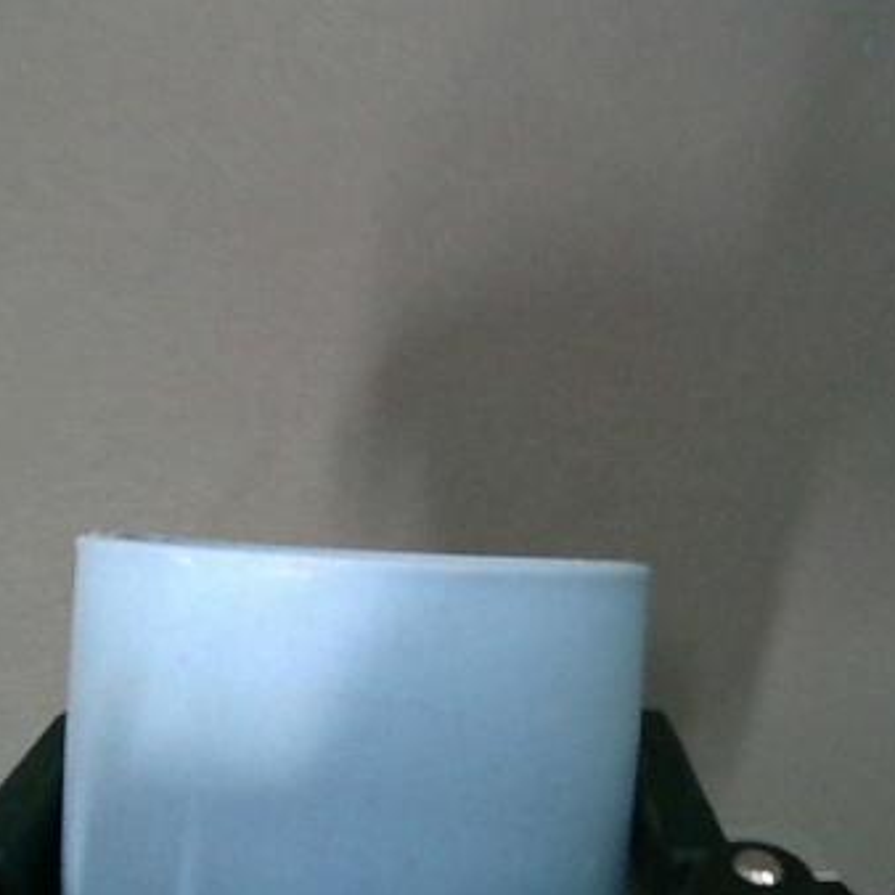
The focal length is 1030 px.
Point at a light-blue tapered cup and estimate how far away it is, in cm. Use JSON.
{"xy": [353, 766], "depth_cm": 11.9}
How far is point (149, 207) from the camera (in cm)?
21.8
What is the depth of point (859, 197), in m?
0.206
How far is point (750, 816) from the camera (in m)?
0.221
